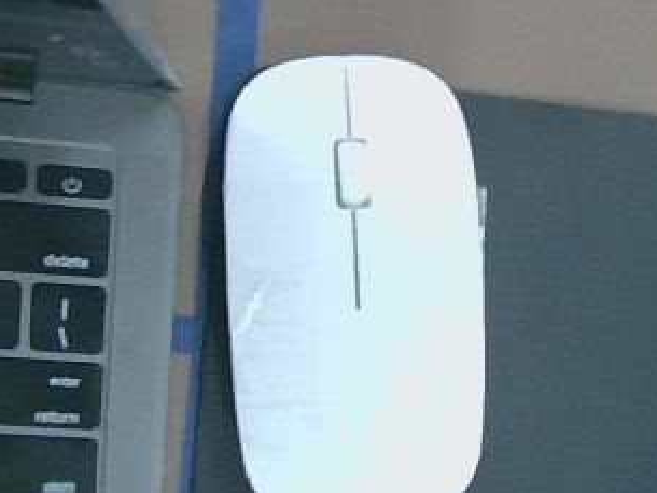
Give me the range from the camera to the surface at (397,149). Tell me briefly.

I'd estimate 235 mm.

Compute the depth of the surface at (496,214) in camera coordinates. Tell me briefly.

It's roughly 242 mm from the lens.

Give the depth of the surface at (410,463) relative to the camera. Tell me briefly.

Maybe 249 mm.

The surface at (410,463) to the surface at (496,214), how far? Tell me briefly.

66 mm or so.

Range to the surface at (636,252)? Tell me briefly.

About 245 mm.

